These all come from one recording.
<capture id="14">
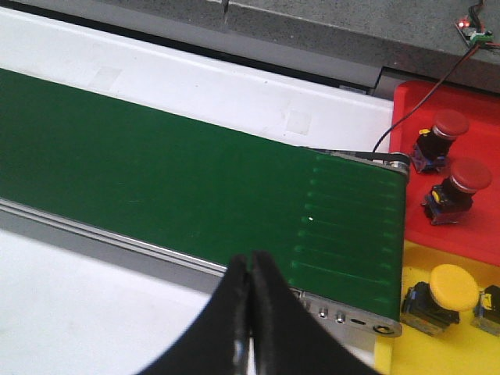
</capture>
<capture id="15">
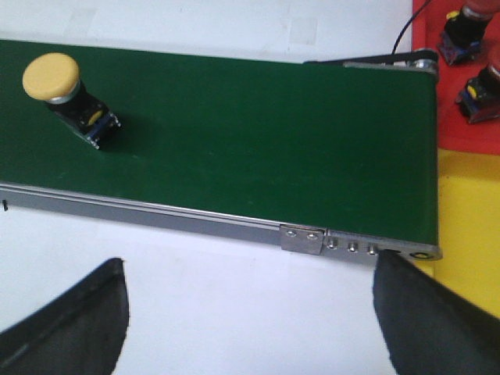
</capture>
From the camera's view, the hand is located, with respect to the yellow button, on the right.
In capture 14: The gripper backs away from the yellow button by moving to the left.
